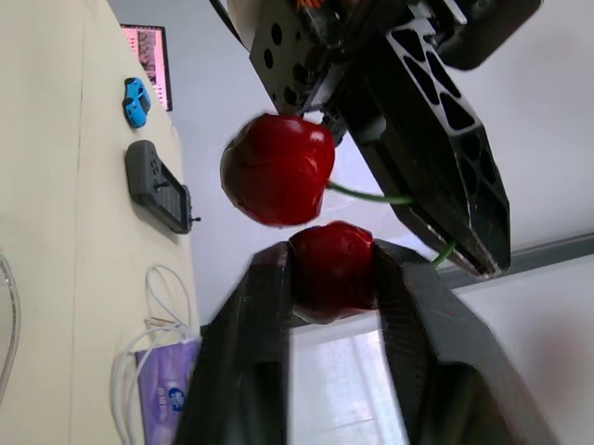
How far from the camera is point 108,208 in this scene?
1.328ft

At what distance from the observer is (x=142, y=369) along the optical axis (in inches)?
15.00

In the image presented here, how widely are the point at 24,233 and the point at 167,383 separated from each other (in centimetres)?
21.0

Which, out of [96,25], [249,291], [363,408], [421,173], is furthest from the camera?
[363,408]

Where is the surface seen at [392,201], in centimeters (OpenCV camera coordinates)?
(2.6, -0.6, 10.3)

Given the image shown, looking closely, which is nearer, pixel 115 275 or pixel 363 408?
pixel 115 275

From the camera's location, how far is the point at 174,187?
59.8 cm

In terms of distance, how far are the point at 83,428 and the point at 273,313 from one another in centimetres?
30.0

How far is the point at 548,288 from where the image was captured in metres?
0.885

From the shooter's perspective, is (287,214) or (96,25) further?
(96,25)

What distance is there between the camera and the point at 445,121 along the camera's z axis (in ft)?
0.303

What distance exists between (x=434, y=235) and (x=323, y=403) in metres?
0.729

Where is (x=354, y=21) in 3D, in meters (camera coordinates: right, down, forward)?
(0.014, -0.049, 0.089)

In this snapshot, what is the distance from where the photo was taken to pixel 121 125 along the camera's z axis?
506 mm

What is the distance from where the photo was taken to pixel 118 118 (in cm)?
50.5

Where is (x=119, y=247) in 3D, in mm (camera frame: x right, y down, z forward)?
(-201, 28, 411)

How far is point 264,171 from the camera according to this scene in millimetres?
92

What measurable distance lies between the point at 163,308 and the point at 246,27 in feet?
1.477

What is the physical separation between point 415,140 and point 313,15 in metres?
0.041

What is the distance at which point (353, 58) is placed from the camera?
0.102 metres

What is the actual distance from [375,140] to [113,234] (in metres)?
0.376

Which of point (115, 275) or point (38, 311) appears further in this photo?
point (115, 275)

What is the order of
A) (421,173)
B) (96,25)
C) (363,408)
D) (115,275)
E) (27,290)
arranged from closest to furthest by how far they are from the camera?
(421,173), (27,290), (115,275), (96,25), (363,408)
